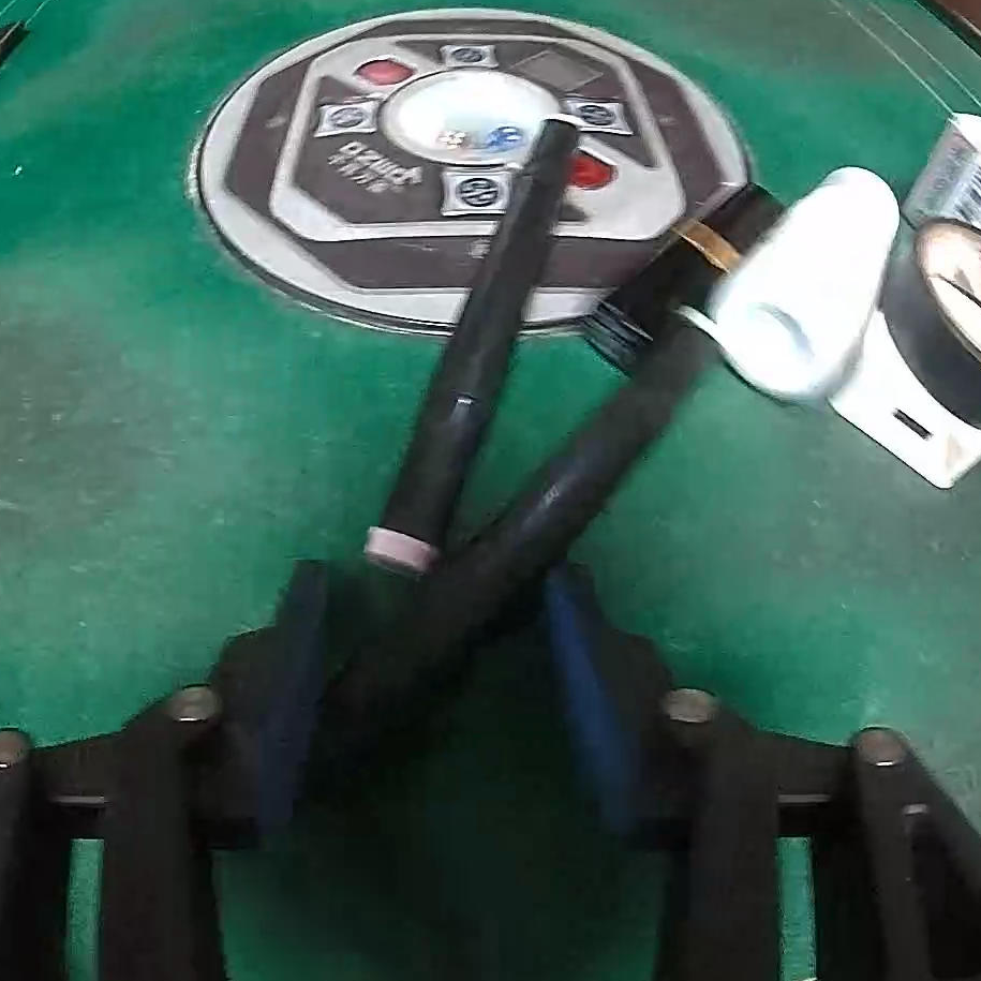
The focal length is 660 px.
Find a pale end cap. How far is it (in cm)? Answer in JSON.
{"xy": [403, 547], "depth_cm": 12.1}
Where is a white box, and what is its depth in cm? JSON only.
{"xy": [972, 181], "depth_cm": 15.0}
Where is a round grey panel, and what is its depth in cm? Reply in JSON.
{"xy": [341, 204], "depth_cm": 18.7}
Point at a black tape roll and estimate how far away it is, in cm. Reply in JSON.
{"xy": [972, 322], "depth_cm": 11.3}
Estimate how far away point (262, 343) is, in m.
0.161
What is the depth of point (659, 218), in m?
0.181
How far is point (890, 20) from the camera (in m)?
0.302
